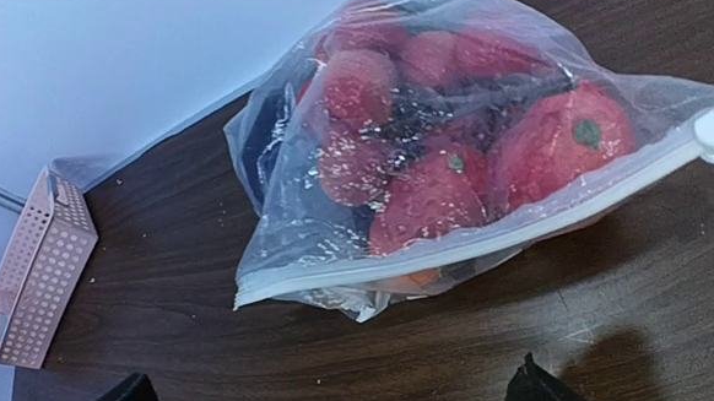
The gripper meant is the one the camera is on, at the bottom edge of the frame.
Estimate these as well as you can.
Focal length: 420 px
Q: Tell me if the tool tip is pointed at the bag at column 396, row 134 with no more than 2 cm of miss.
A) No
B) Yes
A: A
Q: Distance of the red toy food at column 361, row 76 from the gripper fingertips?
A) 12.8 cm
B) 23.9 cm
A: A
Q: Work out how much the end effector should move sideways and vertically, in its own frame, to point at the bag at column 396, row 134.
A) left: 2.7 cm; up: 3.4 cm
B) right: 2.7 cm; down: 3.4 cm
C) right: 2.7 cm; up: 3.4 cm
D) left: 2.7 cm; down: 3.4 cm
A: C
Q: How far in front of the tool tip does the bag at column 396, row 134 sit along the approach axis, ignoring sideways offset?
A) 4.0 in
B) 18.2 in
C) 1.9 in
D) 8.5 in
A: A
